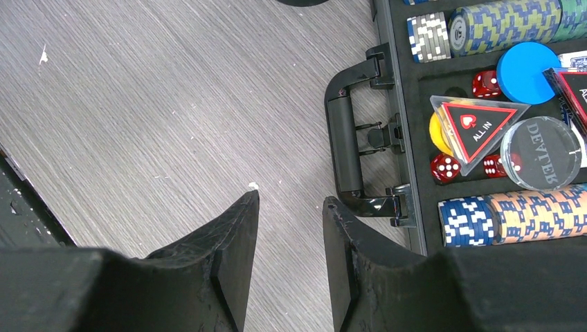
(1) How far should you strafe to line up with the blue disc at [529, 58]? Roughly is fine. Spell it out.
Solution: right one hundred eighty-seven millimetres
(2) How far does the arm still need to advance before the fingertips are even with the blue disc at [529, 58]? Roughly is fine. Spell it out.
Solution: one hundred thirty-three millimetres
